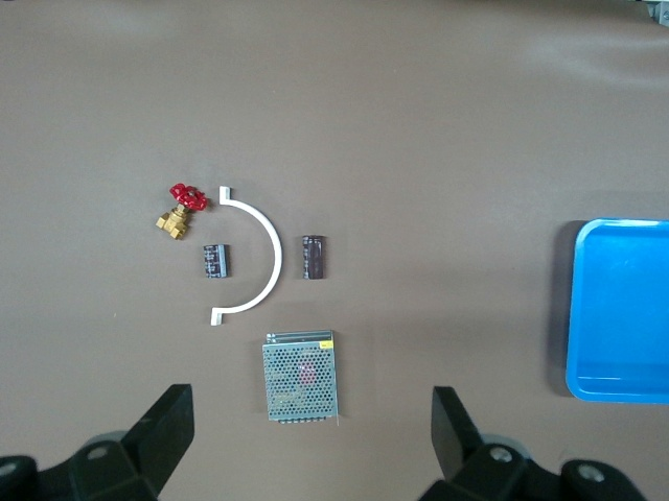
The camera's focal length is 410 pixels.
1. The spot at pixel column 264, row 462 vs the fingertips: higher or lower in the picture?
lower
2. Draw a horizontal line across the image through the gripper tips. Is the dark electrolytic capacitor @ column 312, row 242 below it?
no
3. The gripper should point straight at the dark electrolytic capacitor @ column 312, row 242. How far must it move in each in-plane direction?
2.6 centimeters left; 4.4 centimeters up
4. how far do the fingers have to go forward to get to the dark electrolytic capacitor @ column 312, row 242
~40.8 centimeters
